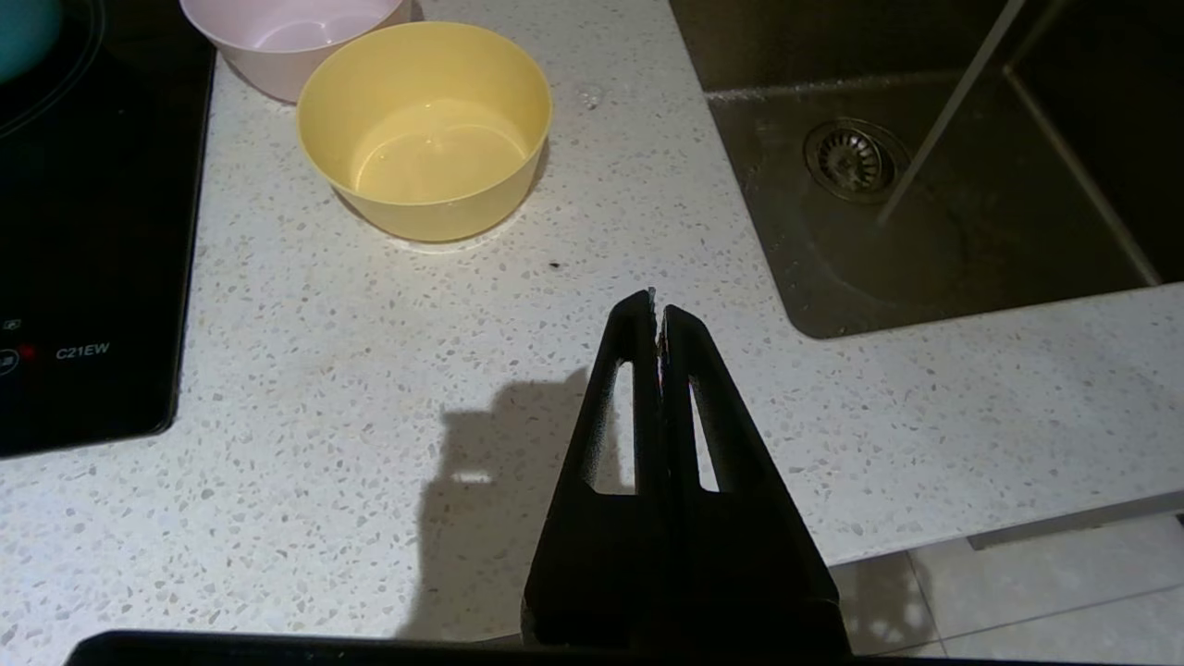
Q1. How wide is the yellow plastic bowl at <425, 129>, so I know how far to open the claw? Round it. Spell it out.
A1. Twelve centimetres

